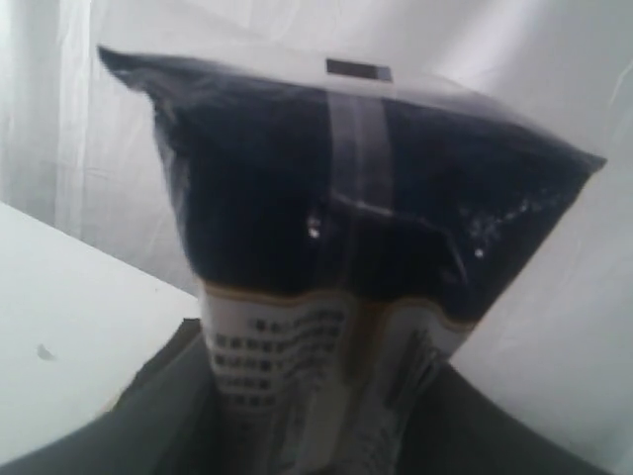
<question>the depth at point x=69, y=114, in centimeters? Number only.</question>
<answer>80.7</answer>
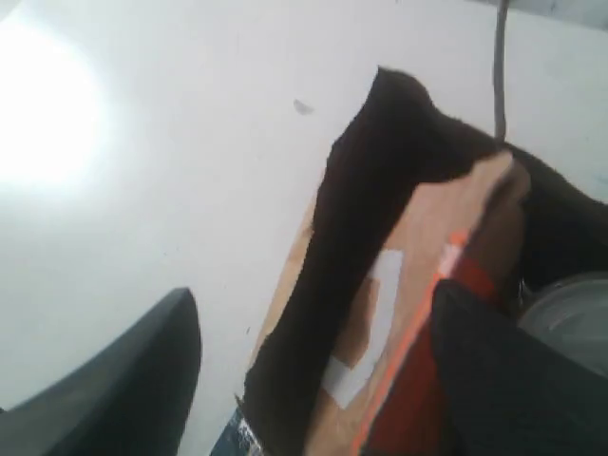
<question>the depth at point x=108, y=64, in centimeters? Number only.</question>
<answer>73.3</answer>
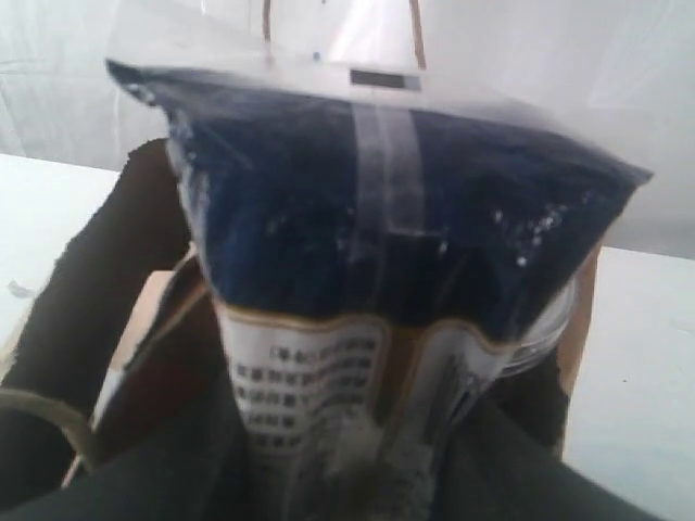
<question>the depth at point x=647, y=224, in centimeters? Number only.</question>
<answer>70.6</answer>
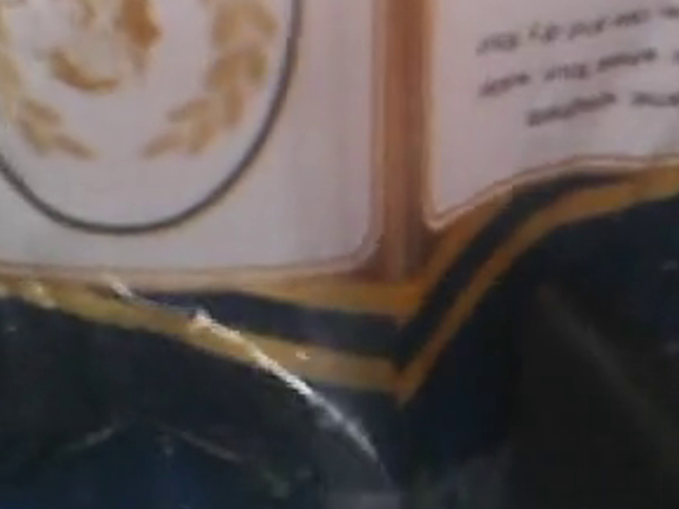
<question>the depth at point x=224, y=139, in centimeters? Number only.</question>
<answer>9.3</answer>
